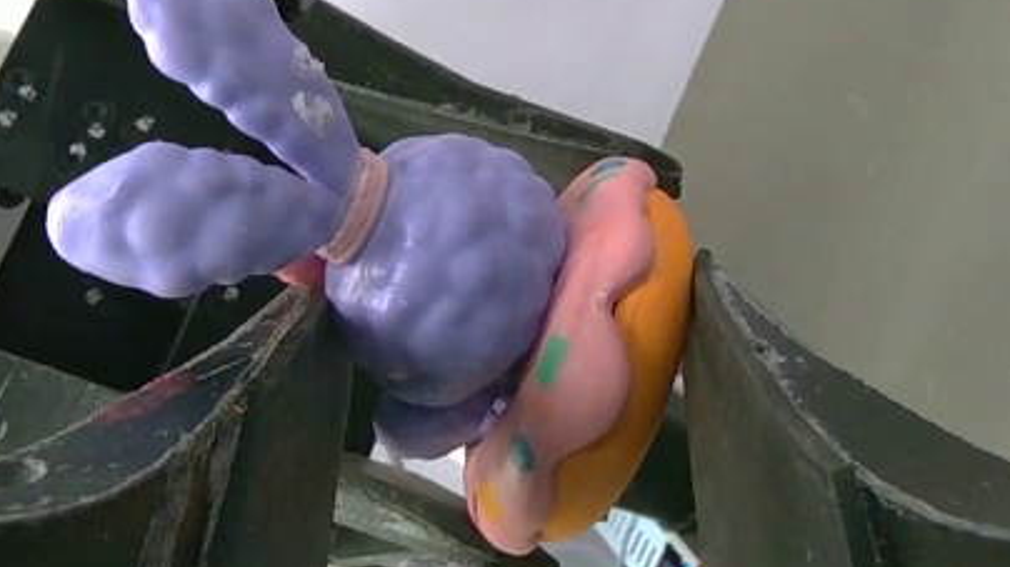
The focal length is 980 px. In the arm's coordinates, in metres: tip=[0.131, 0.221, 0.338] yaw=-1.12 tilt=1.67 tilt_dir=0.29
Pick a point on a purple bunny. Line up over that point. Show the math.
Purple bunny: pixel (438, 241)
Going straight down, the gripper lands: right of the picture
Error right in the picture ≈ 0.012 m, ignoring height (the point only appears left of the landing spot because of the viewpoint)
Error up in the picture ≈ -0.010 m
Picture right, in the arm's axes = (cos(yaw), sin(yaw)) = (cos(-1.12), sin(-1.12)) = (0.436, -0.900)
Picture up, in the arm's axes = (-sin(yaw), cos(yaw)) = (0.900, 0.436)
Move = error right × picture right + error up × picture up = 0.012 × (0.436, -0.900) + (-0.010) × (0.900, 0.436) = (-0.004, -0.015) m
Target = tip + move = (0.131, 0.221) + (-0.004, -0.015) = (0.127, 0.206) m
Distance to move = √((-0.004)² + (-0.015)²) = 0.016 m
Lined up before the move (within 0.02 m)? 0.016 < 0.02, so yes
